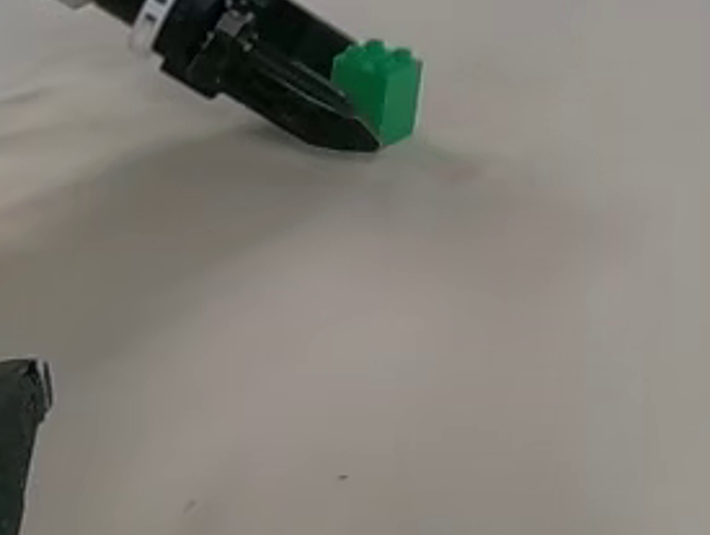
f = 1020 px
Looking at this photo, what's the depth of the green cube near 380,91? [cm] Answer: around 46.6 cm
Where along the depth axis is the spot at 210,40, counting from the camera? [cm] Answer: around 43.3 cm
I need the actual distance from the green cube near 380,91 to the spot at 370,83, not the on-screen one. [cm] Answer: around 0.6 cm
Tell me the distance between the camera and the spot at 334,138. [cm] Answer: around 46.7 cm
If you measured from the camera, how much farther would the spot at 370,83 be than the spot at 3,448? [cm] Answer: around 37.4 cm
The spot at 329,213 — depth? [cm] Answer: around 42.9 cm
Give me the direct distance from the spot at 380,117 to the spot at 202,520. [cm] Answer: around 25.6 cm
